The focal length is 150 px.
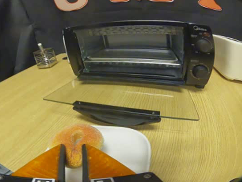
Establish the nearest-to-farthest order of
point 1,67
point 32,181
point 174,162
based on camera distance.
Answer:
1. point 32,181
2. point 174,162
3. point 1,67

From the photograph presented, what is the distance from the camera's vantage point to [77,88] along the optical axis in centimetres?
39.0

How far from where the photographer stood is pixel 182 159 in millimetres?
179

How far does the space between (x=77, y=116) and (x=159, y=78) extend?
21.4 centimetres

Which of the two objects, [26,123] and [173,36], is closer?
[26,123]

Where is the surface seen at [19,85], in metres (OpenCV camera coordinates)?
(-0.376, -0.027, 0.456)

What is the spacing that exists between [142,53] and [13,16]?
114.1 centimetres

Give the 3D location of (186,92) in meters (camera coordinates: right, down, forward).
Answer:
(0.159, 0.003, 0.331)

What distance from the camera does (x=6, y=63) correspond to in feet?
2.927

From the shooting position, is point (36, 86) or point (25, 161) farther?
point (36, 86)

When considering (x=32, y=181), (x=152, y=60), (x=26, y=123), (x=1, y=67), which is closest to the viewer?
(x=32, y=181)

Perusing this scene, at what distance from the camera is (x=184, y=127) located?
0.236 m

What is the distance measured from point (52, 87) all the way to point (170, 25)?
0.381 meters

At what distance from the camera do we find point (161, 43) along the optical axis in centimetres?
46.8

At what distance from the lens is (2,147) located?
201 mm

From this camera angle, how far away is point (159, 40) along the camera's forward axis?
46.4cm

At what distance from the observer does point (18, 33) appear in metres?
0.930

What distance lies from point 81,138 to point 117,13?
910mm

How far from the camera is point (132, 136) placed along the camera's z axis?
0.217 m

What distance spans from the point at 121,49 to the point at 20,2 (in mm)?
1124

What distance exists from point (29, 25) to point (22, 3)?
0.270 meters

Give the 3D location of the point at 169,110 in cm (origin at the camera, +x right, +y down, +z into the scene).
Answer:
(9.7, 4.2, 27.7)
